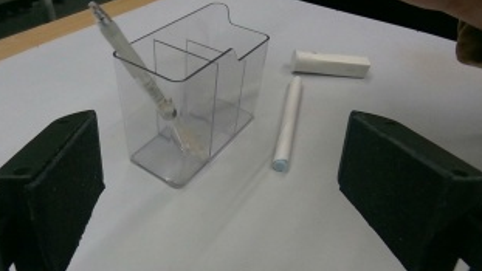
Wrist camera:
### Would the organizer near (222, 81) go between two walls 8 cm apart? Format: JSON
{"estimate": false}

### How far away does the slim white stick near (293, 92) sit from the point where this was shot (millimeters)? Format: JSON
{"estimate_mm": 363}

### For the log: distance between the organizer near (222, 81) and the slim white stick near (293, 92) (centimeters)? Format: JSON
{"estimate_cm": 14.2}

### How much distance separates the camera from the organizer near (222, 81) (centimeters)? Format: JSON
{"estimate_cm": 24.9}

